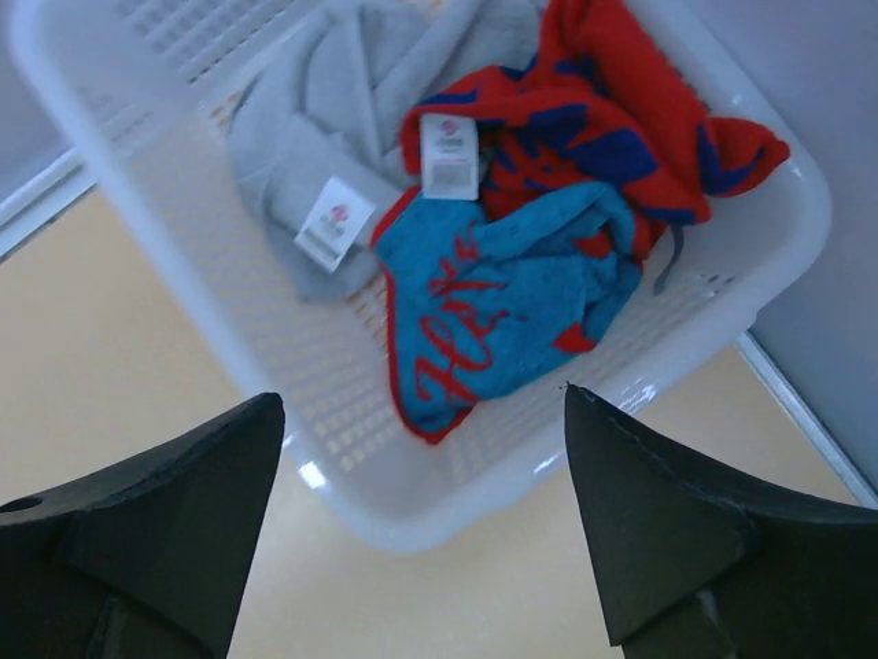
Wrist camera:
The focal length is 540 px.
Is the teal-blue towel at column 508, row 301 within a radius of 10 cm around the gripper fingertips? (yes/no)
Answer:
no
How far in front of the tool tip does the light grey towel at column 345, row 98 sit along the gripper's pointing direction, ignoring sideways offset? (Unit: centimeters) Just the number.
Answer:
22.4
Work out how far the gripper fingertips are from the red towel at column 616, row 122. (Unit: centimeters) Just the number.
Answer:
18.1
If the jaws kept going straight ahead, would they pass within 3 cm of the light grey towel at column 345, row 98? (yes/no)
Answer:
no
